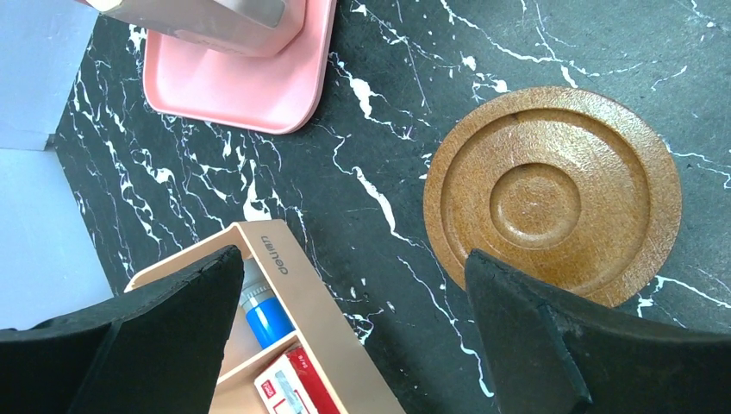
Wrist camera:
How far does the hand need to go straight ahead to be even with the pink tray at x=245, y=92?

about 17.5 cm

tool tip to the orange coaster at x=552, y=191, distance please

about 9.9 cm

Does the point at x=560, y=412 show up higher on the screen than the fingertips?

no

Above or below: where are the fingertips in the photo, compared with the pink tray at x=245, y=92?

below

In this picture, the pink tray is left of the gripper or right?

left

